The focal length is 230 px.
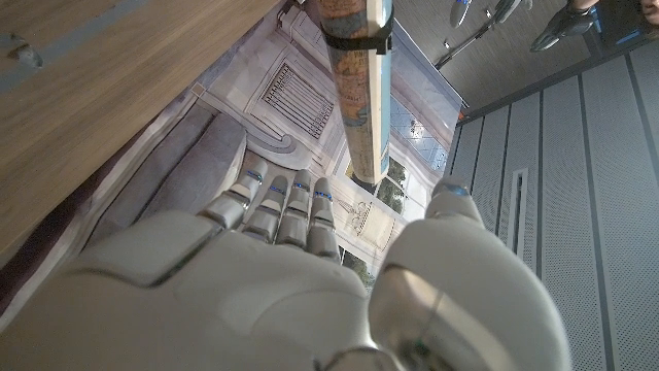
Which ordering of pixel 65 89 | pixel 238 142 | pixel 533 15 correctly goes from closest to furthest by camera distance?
pixel 65 89 → pixel 238 142 → pixel 533 15

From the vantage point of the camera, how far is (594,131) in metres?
1.213

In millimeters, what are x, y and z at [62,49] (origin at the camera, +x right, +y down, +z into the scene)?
(-277, -136, 236)

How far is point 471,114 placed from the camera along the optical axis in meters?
2.053

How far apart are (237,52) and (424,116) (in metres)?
0.723

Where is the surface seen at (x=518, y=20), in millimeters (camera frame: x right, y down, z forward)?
(1267, -1081, 1551)

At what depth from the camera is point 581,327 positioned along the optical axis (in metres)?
0.822

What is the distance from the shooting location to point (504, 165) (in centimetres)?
148.2

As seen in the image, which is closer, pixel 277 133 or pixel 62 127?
pixel 62 127

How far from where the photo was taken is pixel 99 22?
0.826ft

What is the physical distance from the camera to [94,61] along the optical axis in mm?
277

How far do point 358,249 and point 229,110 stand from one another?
0.523m

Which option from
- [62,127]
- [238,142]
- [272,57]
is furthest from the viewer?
[272,57]

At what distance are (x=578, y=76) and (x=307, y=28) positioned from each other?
1.866m

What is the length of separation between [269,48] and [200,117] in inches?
11.21

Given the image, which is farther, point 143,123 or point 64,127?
point 143,123

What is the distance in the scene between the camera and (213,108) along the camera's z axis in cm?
57.4

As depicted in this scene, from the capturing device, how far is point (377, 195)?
2.576 ft

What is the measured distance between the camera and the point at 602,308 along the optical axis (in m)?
0.816

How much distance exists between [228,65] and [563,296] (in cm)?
140.9

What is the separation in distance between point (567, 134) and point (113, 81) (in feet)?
6.340

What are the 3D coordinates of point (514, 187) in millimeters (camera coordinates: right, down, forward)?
(1069, -32, 1338)

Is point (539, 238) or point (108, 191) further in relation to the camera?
point (539, 238)
